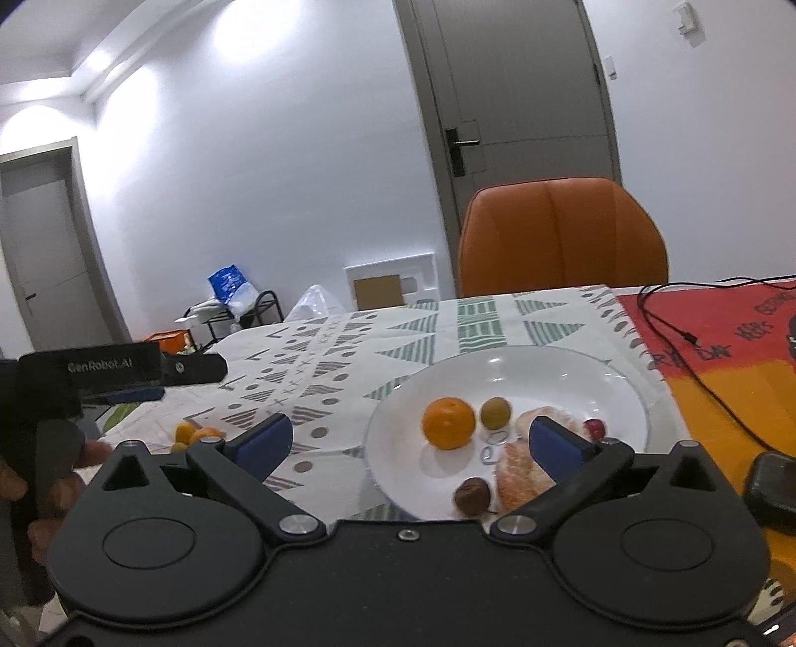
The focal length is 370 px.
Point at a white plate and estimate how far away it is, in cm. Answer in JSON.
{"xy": [622, 383], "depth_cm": 25.0}
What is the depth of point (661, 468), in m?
0.066
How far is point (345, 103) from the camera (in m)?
1.527
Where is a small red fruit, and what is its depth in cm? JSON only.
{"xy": [593, 427], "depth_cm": 22.6}
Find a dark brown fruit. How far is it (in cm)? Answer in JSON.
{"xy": [471, 495], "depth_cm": 21.0}
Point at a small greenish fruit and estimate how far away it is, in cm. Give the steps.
Position in the image: (495, 412)
Edges: (479, 413), (511, 413)
Span in the image = 511 - 479 = 32 px
True span ~ 2.6 cm
Depth = focal length * true span / span in the image = 370 * 2.6 / 32 = 30.1 cm
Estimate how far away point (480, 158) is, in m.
1.543
